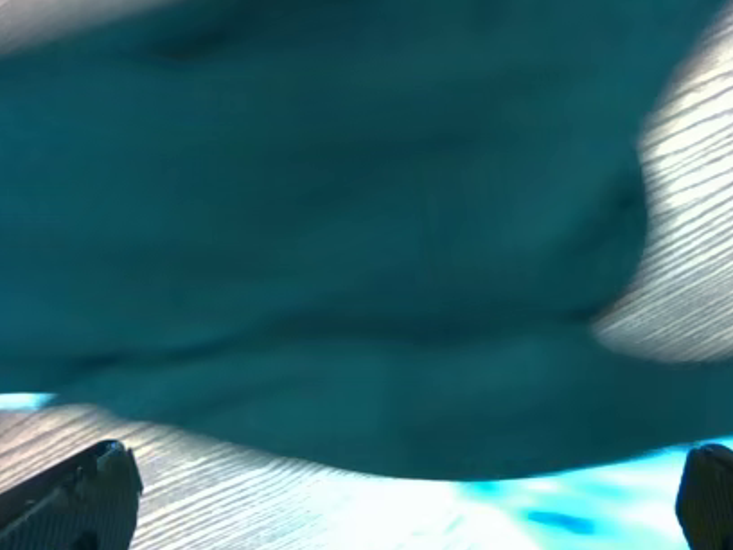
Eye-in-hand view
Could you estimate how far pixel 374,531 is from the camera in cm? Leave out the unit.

34.0

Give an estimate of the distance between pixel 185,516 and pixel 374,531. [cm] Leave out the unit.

11.8

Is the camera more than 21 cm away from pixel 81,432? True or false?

True.

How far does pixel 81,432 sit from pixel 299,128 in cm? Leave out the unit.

24.1

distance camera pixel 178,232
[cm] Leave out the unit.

38.0

